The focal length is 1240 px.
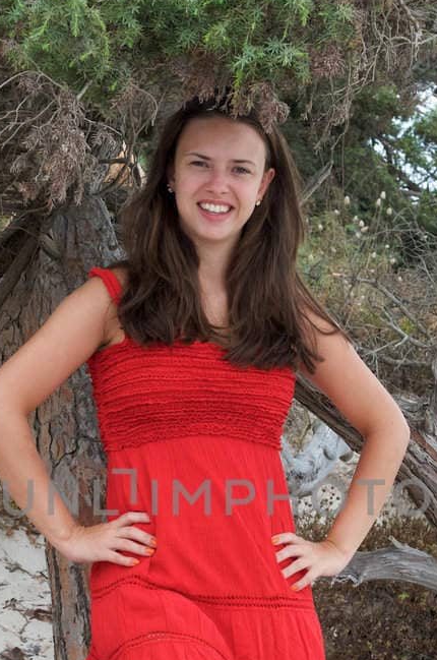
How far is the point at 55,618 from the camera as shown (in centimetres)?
392

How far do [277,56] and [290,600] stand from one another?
1.30 m

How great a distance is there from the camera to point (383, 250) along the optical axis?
8291 millimetres

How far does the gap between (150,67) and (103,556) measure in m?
1.20

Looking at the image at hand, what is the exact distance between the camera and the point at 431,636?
6.09 meters

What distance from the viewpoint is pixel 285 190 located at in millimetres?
3380

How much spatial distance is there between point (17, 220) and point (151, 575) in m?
1.42

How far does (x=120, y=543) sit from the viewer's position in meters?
2.95

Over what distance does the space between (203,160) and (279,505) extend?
2.95 ft

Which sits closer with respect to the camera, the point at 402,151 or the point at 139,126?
the point at 139,126

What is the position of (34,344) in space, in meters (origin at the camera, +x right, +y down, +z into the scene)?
(-0.46, 0.04, 3.11)

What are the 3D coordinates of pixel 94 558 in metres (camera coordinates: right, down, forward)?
(-0.30, 0.56, 2.98)

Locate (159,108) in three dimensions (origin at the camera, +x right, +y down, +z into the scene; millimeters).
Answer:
(-167, -615, 3590)

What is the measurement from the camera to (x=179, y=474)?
307 cm

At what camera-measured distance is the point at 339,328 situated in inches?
135

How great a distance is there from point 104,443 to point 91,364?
0.46 metres

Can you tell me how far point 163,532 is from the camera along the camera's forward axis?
9.77 ft

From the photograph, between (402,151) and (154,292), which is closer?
(154,292)

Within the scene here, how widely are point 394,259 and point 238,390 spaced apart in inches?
199

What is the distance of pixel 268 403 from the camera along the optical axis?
10.6ft
